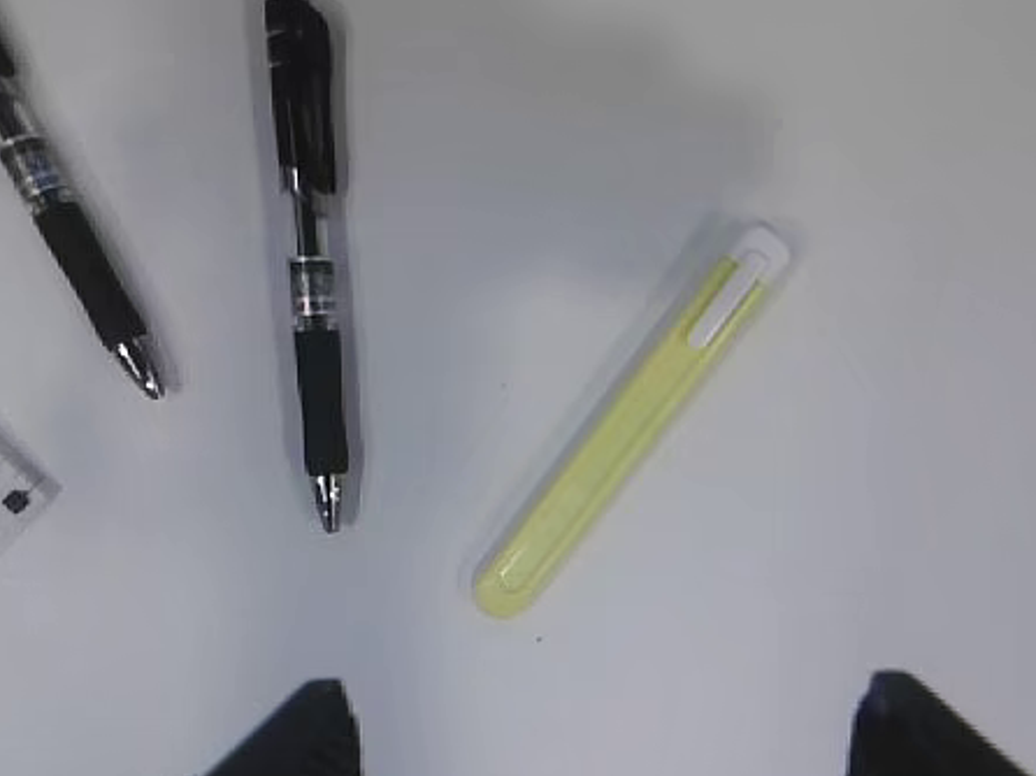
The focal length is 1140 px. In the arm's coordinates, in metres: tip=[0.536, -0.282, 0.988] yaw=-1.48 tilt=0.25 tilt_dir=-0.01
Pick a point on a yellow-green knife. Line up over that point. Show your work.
Yellow-green knife: pixel (630, 421)
Going straight down, the gripper lands at: (567, 437)
Error right in the image ≈ 0.017 m
Error up in the image ≈ 0.006 m
Image right, in the arm's axes = (cos(yaw), sin(yaw)) = (cos(-1.48), sin(-1.48)) = (0.091, -0.996)
Image up, in the arm's axes = (-sin(yaw), cos(yaw)) = (0.996, 0.091)
Move = error right · image right + error up · image up = 0.017 · (0.091, -0.996) + 0.006 · (0.996, 0.091) = (0.008, -0.016) m
Goal = tip + move = (0.536, -0.282) + (0.008, -0.016) = (0.544, -0.298) m
Length of the move = √(0.008² + (-0.016)²) = 0.018 m
Already lined up (within 0.02 m)? 0.018 < 0.02, so yes
